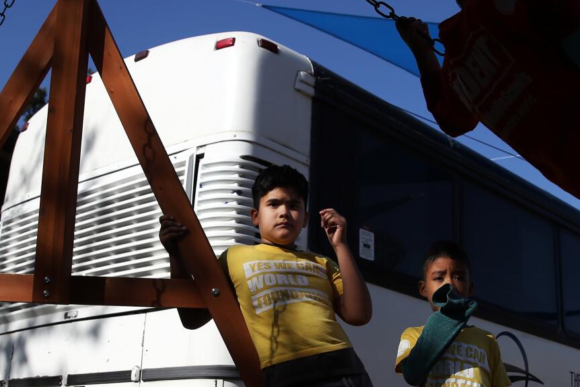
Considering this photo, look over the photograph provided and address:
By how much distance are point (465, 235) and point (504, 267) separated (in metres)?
0.54

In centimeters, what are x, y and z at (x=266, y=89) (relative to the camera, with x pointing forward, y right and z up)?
(483, -12, 57)

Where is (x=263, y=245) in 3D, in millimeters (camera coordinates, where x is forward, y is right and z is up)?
(3250, -98, -203)

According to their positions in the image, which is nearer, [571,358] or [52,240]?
[52,240]

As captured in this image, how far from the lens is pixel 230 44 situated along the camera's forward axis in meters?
4.94

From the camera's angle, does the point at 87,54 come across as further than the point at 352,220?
No

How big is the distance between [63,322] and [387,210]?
2086mm

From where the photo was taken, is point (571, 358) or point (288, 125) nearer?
point (288, 125)

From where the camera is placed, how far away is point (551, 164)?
2327mm

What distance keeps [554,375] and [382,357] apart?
2090 mm

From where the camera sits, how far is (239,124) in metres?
4.70

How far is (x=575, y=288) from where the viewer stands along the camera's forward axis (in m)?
6.98

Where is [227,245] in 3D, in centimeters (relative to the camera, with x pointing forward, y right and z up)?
(445, -32, -27)

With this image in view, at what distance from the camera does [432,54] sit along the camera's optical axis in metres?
2.85

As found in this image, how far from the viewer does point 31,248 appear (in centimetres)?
564

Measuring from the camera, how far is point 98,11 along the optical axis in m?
3.40

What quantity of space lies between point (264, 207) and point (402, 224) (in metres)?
2.28

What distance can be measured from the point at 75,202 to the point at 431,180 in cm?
312

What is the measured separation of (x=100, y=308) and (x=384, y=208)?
5.92ft

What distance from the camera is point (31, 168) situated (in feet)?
19.2

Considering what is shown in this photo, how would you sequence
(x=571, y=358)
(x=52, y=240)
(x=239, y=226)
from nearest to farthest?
(x=52, y=240) < (x=239, y=226) < (x=571, y=358)

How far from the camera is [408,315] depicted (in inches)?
208

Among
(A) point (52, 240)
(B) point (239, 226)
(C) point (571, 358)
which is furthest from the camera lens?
(C) point (571, 358)
